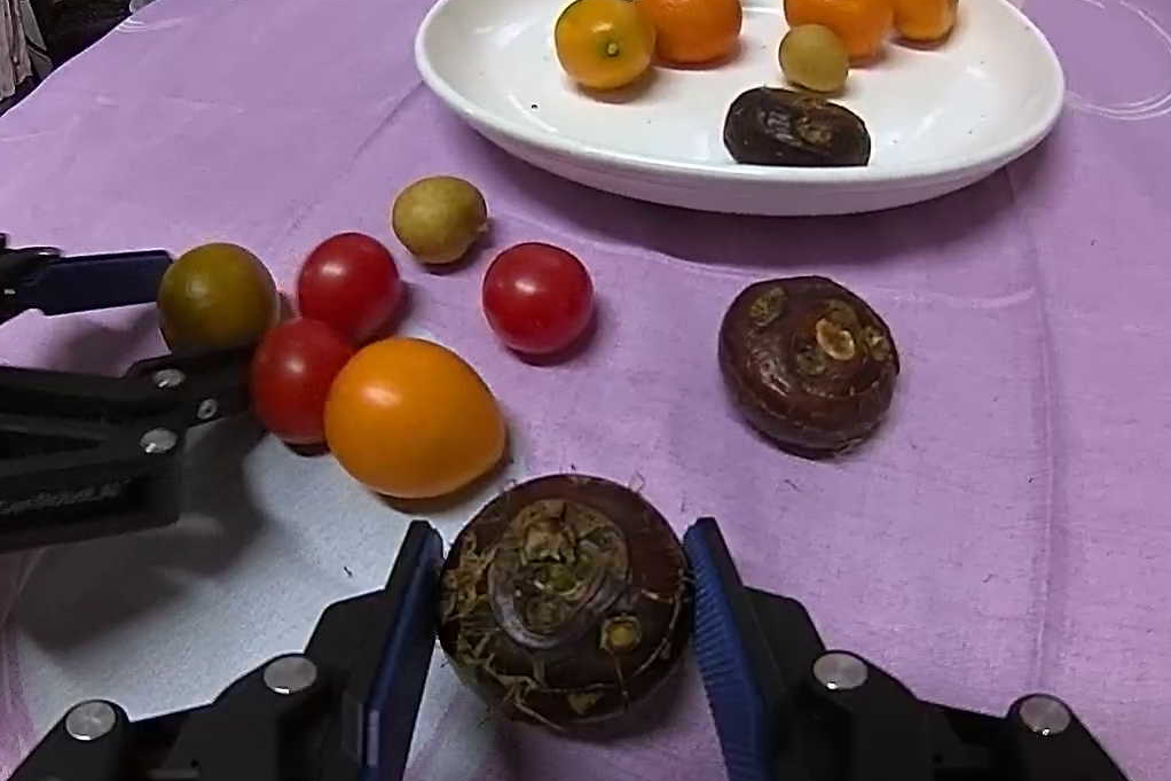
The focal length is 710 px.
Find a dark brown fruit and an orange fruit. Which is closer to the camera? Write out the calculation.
Dark brown fruit: at (562, 593), depth: about 10.2 cm
Orange fruit: at (415, 422), depth: about 14.1 cm
Compare the depths: 10.2 < 14.1
Closer: dark brown fruit
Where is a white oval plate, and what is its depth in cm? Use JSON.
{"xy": [950, 111], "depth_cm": 22.7}
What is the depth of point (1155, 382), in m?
0.141
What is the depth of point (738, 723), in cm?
7.7
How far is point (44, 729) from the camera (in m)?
0.122
